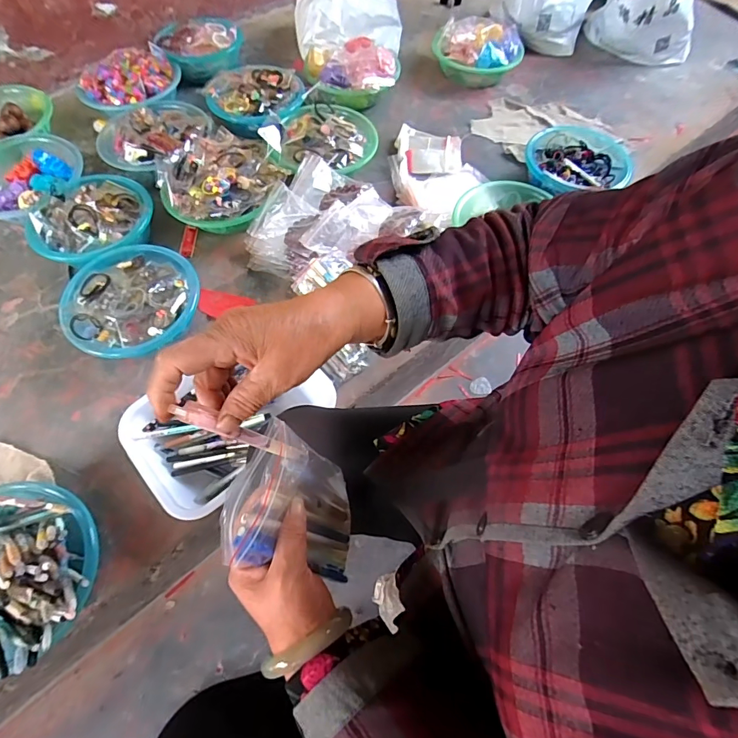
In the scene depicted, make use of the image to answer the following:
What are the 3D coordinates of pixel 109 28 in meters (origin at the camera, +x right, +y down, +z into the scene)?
(-0.682, -0.895, 1.127)

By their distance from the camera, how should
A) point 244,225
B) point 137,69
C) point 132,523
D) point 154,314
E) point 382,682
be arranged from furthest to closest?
point 137,69
point 244,225
point 154,314
point 132,523
point 382,682

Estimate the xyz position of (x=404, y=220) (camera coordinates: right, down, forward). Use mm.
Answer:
(66, -273, 785)

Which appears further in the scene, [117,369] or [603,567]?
[117,369]

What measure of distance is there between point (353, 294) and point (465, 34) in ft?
3.913

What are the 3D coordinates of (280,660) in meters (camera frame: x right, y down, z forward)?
(-0.064, 0.210, 0.308)

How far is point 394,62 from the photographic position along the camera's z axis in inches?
42.65

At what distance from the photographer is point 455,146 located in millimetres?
1011

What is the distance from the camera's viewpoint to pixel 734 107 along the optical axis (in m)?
1.198

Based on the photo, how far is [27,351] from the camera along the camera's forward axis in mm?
770

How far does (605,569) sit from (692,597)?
48 mm

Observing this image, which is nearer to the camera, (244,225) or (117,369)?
(117,369)

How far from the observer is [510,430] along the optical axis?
0.309 meters

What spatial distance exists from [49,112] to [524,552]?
54.84 inches

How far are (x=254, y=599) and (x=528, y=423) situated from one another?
0.238 m

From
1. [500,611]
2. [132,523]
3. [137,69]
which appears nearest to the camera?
[500,611]

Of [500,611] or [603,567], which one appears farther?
[500,611]

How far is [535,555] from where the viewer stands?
0.814 feet

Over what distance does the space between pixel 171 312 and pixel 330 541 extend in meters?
0.509

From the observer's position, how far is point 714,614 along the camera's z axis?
0.153m

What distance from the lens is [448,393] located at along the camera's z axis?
37.78 inches

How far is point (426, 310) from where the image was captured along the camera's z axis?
32.1 cm

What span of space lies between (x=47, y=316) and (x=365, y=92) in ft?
2.819
